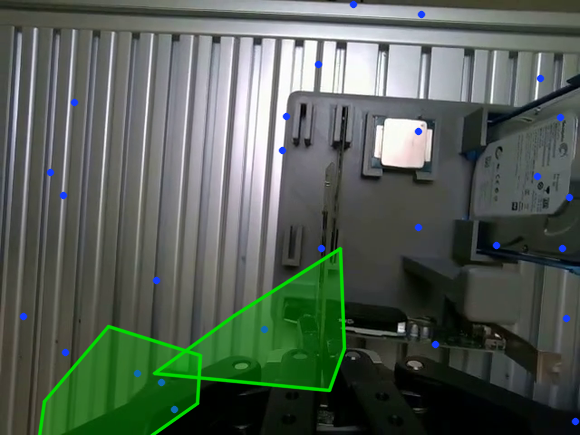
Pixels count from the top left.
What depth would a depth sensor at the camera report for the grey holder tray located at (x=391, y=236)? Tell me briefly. Around 12.7 inches.
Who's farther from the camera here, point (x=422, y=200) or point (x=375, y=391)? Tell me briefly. Point (x=422, y=200), by depth.
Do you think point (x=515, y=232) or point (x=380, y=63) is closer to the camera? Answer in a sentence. It looks like point (x=515, y=232) is nearer.
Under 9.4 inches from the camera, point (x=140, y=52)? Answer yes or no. No
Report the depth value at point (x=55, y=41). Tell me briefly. Somewhere near 13.7 inches.
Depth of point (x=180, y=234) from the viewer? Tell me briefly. About 13.4 inches from the camera.
